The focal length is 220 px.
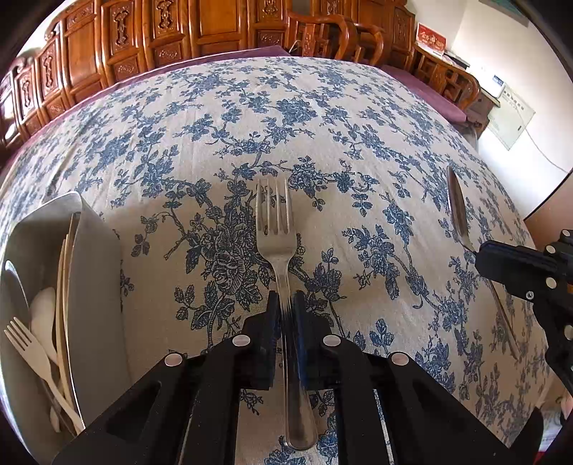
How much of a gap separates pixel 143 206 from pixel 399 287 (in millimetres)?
208

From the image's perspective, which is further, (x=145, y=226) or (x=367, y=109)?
(x=367, y=109)

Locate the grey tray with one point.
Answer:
(97, 286)

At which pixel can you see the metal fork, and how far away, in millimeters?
(278, 250), 145 millimeters

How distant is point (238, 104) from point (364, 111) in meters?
0.174

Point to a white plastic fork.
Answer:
(27, 343)

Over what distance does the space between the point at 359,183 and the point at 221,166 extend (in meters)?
0.122

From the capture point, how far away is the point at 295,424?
0.094m

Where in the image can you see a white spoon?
(43, 311)

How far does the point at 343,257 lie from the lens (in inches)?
5.83

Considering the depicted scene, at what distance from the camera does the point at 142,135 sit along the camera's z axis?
0.197m

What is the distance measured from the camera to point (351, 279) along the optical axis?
14.1 centimetres

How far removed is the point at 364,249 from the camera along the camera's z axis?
0.501 feet

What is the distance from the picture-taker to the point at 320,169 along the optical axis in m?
0.186

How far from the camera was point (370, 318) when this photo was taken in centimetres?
13.0

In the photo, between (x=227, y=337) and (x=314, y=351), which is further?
(x=227, y=337)

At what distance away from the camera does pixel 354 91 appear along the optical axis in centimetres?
29.3

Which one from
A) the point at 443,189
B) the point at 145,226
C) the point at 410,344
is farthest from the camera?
the point at 443,189

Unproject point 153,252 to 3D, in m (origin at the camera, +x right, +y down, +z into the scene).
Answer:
(-0.094, 0.006, 0.136)

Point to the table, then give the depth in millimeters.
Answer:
(322,125), 223 millimeters

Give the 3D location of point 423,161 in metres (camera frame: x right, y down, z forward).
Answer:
(0.166, -0.099, 0.216)

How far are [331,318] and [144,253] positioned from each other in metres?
0.135
